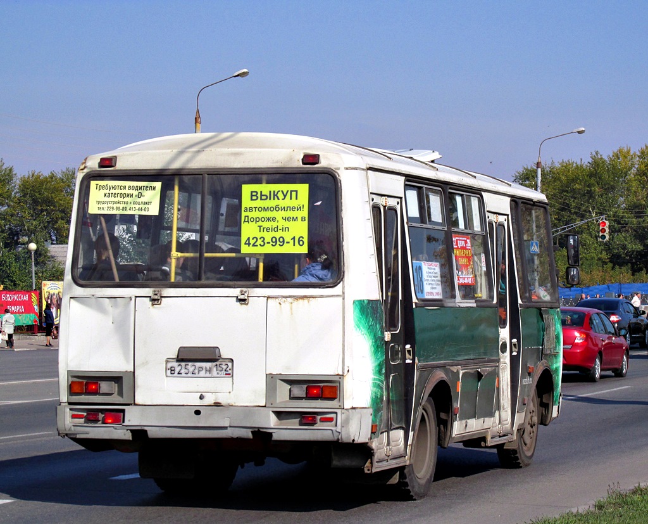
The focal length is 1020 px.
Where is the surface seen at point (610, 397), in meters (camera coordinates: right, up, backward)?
(5.27, -2.49, -18.81)

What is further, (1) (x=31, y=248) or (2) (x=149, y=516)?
(1) (x=31, y=248)

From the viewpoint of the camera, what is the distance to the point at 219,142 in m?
7.85

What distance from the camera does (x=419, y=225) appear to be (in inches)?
334

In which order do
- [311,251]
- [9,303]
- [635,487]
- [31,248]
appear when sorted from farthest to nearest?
[31,248]
[9,303]
[635,487]
[311,251]

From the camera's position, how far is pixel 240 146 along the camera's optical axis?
7.71m

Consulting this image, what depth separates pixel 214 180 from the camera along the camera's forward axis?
25.1 feet

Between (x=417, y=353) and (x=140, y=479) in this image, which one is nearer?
(x=417, y=353)

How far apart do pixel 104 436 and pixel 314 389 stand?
62.7 inches

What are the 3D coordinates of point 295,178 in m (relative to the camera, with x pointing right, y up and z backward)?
(-0.21, 0.61, -7.50)

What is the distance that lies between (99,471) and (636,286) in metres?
63.7

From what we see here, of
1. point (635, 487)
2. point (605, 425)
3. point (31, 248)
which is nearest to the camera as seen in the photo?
point (635, 487)

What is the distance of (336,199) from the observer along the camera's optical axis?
7418mm

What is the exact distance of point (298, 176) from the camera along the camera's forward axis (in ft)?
24.6

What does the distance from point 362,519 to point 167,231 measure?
261 centimetres

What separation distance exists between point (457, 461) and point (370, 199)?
4.71 m

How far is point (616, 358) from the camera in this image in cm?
2294

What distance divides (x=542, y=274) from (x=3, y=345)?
3285cm

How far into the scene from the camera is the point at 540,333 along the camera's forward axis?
1106 cm

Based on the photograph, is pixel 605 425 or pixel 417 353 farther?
pixel 605 425

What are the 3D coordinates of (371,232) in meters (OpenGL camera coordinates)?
(0.35, 0.21, -7.50)

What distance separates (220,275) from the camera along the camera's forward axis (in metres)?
7.49

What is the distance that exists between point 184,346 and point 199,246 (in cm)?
76
